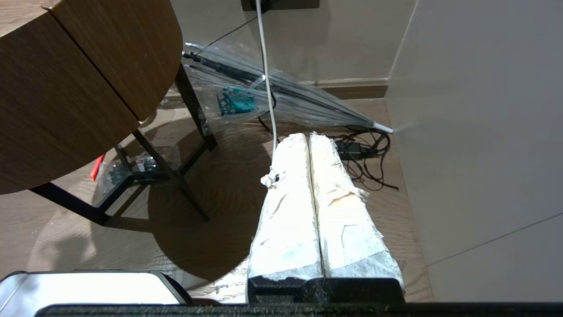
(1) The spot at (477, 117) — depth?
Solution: 0.44 m
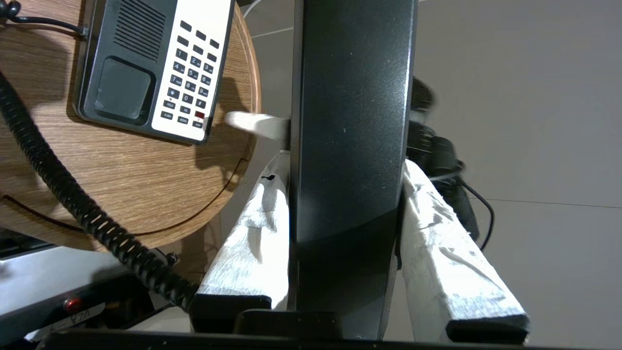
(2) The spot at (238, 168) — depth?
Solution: 0.53 m
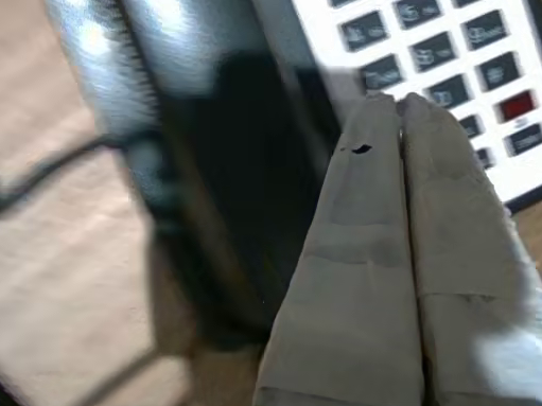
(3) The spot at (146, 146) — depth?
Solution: 0.23 m
